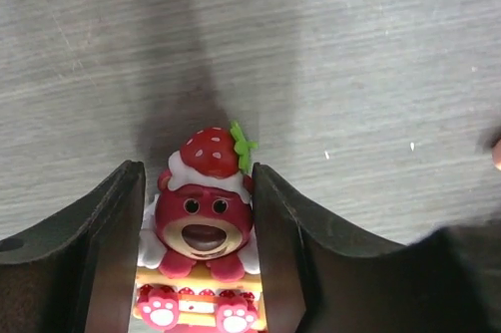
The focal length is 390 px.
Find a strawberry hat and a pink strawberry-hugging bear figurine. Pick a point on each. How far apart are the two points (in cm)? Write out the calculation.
Strawberry hat: pixel (215, 159), depth: about 12.9 cm
Pink strawberry-hugging bear figurine: pixel (199, 221), depth: about 12.3 cm
Difference across the image: about 2.0 cm
Depth difference = 12.9 - 12.3 = 0.6 cm
Straight-line distance = sqrt(difference across the image^2 + depth difference^2) = sqrt(2.0^2 + 0.6^2) = 2.1 cm
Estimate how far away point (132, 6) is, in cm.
12.6
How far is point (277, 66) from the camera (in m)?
0.138
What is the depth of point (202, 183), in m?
0.128
